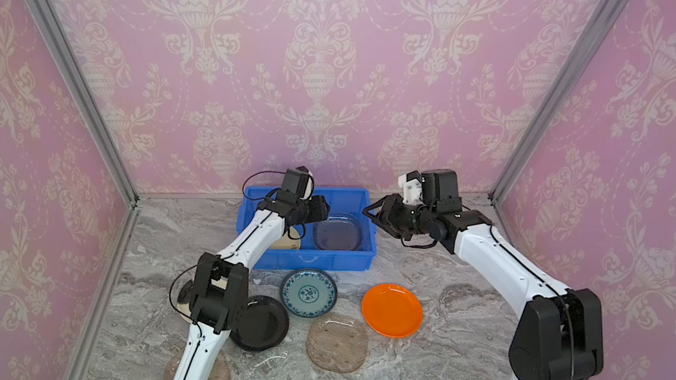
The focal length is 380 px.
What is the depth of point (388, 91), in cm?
98.7
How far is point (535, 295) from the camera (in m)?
0.501
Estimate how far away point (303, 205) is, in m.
0.948
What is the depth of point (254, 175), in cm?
96.2
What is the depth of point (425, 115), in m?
1.043
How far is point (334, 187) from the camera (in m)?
1.254
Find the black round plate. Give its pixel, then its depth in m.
(248, 327), 0.937 m
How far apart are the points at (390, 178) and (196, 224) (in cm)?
62.6
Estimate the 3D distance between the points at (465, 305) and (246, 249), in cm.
61.6
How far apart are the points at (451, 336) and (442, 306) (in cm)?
8.0
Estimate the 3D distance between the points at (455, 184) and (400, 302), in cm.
38.4
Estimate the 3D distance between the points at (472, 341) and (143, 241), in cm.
93.1
